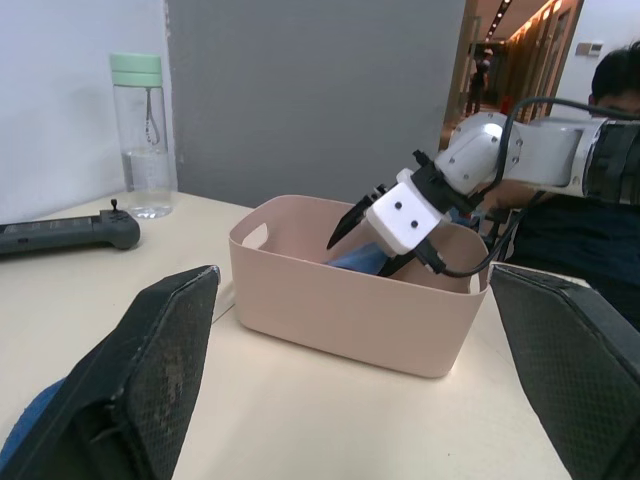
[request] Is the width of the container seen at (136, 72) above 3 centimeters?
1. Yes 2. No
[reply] 1.
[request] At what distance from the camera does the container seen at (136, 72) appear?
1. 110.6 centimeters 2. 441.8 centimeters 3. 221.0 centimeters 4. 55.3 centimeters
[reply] 4.
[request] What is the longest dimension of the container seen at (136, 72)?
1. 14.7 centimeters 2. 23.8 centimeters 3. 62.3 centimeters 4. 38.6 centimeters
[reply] 2.
